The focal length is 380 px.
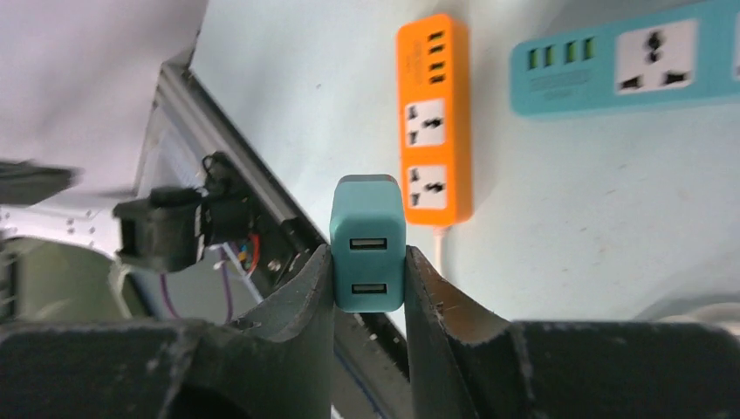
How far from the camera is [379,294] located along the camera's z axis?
132mm

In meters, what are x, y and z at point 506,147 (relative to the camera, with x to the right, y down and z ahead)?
(0.101, -0.048, 0.285)

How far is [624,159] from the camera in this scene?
24.0 cm

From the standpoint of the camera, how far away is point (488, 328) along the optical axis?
0.232 ft

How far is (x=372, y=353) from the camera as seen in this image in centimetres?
39.3

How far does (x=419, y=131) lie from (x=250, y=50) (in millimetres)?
285

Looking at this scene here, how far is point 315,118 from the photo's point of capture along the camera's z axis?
1.330ft

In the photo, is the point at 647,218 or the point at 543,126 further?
the point at 543,126

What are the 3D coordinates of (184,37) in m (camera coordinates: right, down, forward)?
(-0.301, -0.276, 0.595)

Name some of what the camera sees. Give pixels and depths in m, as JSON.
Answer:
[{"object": "teal plug", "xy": [367, 243], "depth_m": 0.127}]

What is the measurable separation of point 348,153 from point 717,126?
280 millimetres

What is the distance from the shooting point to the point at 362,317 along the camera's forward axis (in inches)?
15.74

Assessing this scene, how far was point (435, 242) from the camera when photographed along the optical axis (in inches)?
12.92

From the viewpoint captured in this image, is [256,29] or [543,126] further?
[256,29]

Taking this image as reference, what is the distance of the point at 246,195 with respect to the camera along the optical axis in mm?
481

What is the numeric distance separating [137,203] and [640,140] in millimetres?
439

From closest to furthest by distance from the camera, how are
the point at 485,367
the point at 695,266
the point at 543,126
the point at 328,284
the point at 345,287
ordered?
1. the point at 485,367
2. the point at 328,284
3. the point at 345,287
4. the point at 695,266
5. the point at 543,126

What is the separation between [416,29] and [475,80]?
60 millimetres
